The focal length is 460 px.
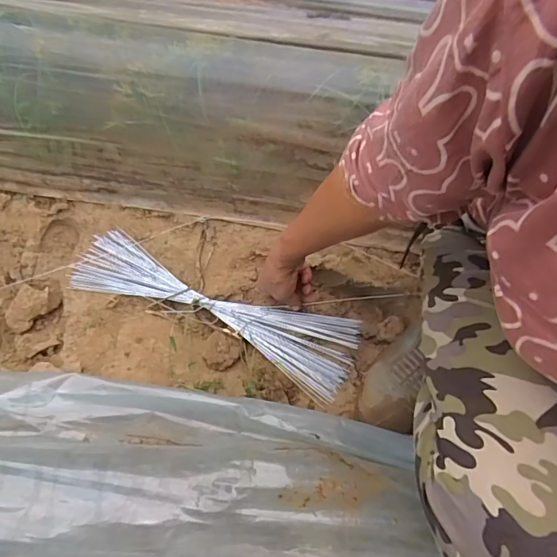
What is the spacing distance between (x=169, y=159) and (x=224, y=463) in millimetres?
437

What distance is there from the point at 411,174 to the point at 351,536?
0.30 metres

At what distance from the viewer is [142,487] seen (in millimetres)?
419

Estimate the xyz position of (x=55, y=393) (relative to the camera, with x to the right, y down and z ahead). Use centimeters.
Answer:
(-26.1, 13.4, 53.5)

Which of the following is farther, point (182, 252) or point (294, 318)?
point (182, 252)

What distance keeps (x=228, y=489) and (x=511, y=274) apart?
31.8 cm

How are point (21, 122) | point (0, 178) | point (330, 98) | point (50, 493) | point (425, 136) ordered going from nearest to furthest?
1. point (425, 136)
2. point (50, 493)
3. point (330, 98)
4. point (21, 122)
5. point (0, 178)

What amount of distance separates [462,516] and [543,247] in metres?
0.19

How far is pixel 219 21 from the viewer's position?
640 millimetres

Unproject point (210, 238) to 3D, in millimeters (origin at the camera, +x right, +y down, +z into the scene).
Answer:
(-110, -65, 741)

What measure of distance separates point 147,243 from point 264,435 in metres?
0.36

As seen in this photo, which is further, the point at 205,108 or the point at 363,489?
the point at 205,108

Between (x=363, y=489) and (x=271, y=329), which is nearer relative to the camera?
(x=363, y=489)

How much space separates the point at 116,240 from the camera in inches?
28.77

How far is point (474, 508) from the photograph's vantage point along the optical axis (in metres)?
0.30

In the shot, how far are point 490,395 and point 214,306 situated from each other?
0.43m

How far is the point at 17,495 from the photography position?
0.41m

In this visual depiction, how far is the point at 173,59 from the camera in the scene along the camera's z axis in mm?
609

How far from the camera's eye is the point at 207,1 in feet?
2.12

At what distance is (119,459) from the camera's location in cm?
44.2

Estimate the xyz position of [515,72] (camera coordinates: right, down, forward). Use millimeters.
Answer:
(96, -84, 186)

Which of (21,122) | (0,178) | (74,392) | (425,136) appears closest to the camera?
(425,136)

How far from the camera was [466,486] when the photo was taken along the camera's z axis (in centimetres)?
30.8
